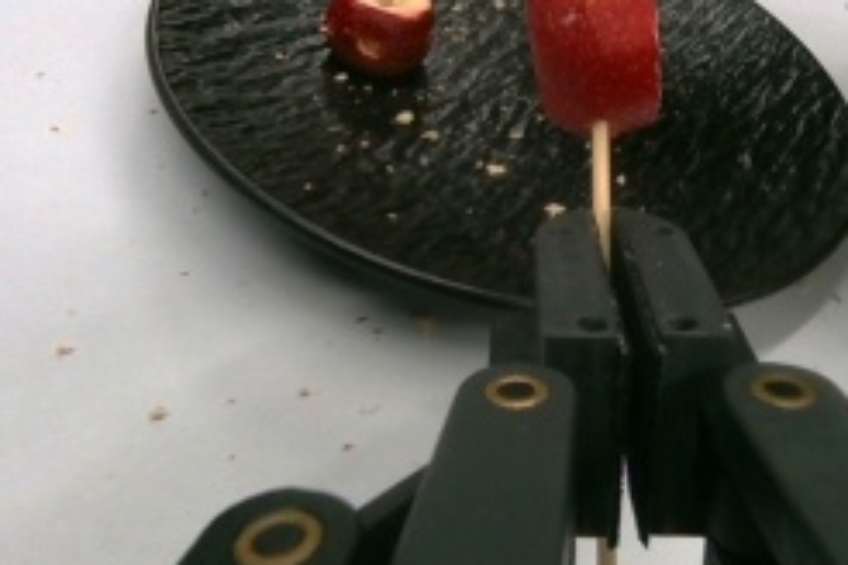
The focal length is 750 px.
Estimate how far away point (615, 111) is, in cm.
10.8
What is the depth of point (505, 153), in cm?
20.5
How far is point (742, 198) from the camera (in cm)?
20.7
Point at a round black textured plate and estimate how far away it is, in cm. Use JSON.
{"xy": [756, 142], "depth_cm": 22.9}
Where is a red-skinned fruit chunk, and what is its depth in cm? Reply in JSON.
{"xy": [594, 32], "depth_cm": 10.0}
